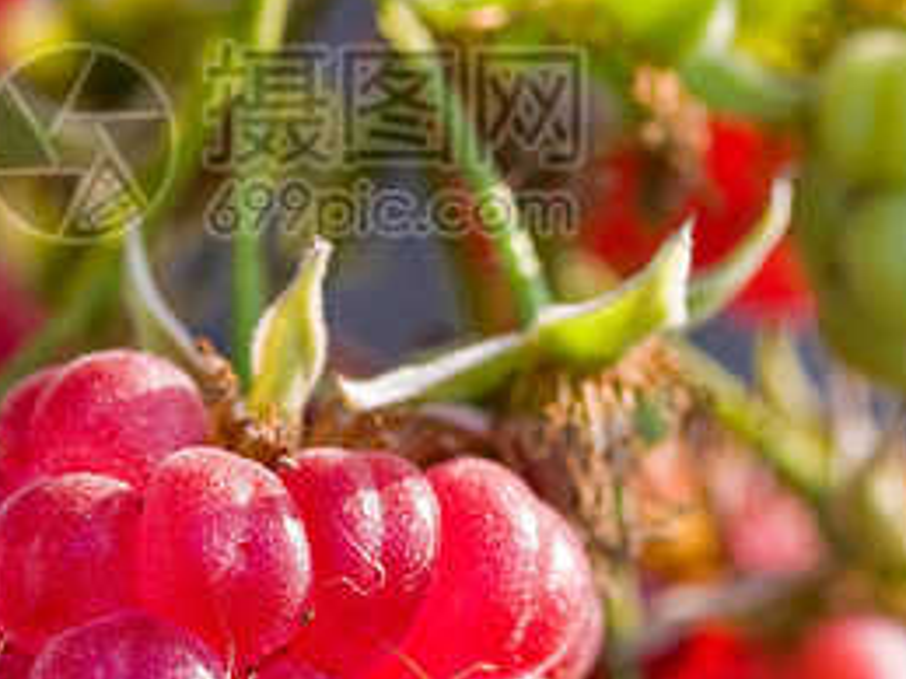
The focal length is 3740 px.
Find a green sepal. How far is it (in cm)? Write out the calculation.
Pixel: (543, 341)
Opposite edges: (355, 407), (687, 285)
Size in the image = sqrt((687 - 355)^2 + (407 - 285)^2) = 354 px
Actual size: about 1.1 cm
Distance from the camera = focal length * actual size / size in the image = 3740 * 1.1 / 354 = 11.6 cm
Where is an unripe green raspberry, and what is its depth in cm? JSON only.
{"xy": [900, 106], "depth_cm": 12.5}
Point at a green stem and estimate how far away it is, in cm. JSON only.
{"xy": [257, 43], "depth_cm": 12.1}
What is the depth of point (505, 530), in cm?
10.4
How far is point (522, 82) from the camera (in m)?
0.123
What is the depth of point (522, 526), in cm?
10.4
